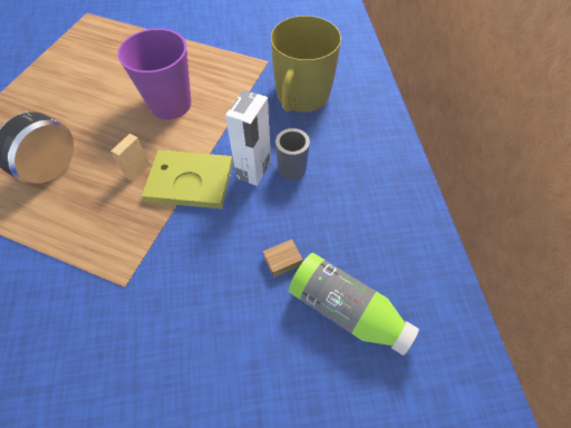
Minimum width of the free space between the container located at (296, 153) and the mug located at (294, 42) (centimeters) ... 4.9
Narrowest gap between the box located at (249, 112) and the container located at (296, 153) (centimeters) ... 0.9
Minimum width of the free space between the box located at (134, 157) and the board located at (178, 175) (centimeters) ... 0.9
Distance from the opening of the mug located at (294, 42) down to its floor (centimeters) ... 9.0
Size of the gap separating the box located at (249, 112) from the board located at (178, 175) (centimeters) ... 0.9
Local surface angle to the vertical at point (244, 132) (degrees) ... 0
